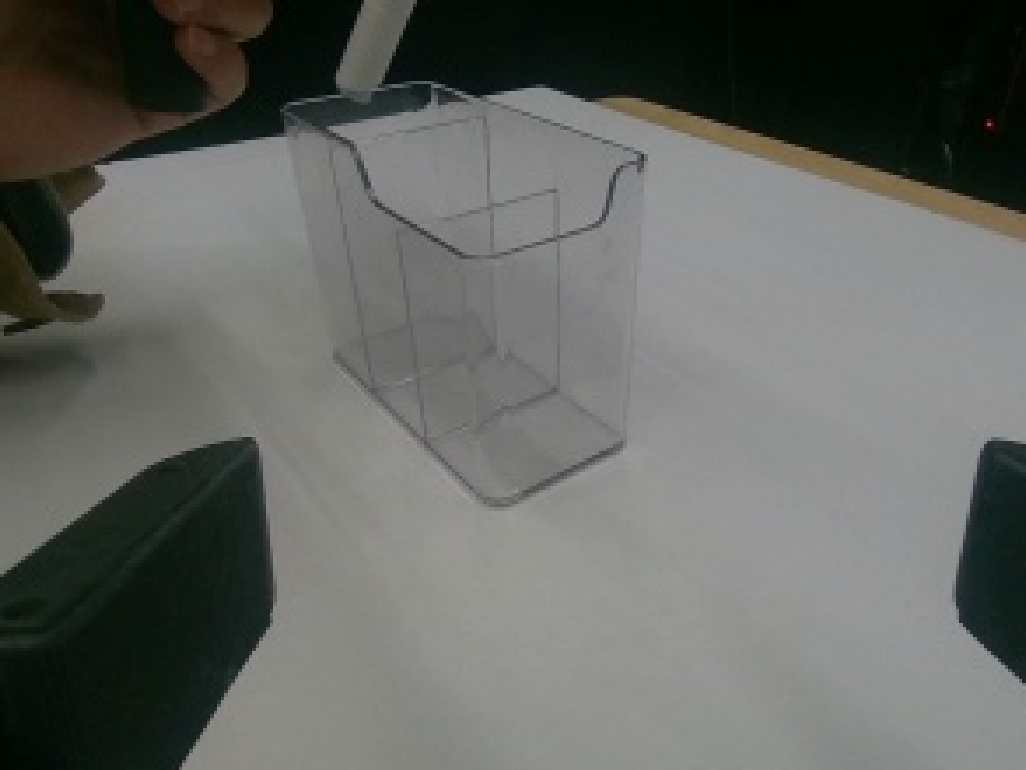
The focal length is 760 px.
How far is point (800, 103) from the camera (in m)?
1.927
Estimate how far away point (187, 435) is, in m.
0.279
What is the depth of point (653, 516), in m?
0.244
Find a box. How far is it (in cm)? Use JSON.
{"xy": [425, 271], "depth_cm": 21.2}
